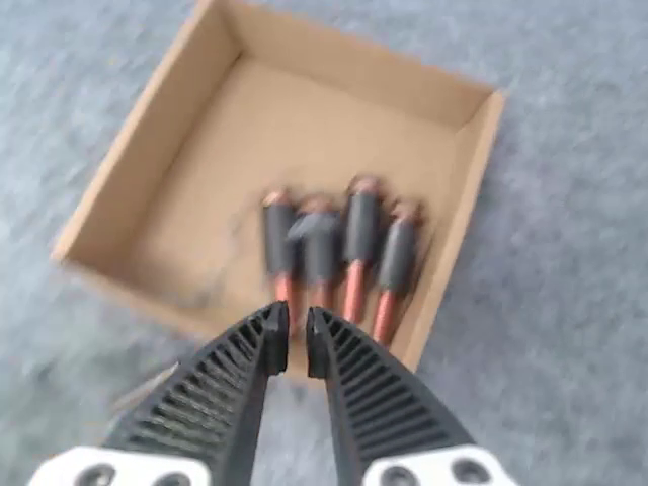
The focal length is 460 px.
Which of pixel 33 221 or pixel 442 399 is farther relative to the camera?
pixel 33 221

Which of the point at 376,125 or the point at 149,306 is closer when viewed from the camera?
the point at 149,306

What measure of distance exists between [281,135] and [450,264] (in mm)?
120

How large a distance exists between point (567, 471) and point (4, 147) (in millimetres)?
327

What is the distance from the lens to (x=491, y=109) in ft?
0.675

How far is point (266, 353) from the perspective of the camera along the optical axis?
0.371 ft

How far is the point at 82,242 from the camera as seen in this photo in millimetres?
195

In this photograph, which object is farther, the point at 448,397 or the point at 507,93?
the point at 507,93

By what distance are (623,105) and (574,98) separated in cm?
2.6

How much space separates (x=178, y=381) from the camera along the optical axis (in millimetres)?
93

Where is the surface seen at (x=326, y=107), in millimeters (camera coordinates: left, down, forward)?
(4, -75, 253)

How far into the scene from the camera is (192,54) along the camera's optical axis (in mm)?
224

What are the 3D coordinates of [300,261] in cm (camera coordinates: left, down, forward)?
(1.6, 0.9, 21.7)

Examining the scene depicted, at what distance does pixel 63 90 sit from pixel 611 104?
0.311 m

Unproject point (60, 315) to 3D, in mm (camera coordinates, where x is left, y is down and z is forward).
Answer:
(134, 35, 224)

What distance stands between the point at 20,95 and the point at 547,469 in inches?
13.26

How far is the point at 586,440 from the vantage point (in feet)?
0.653

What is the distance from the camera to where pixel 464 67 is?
0.863 feet

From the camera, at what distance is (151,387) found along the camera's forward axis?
0.211 m

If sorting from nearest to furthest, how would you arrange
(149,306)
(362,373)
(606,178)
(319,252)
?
(362,373) < (149,306) < (319,252) < (606,178)

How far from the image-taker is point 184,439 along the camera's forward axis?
0.264 feet

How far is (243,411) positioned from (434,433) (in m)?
0.036

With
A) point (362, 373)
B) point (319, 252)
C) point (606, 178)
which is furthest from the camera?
point (606, 178)
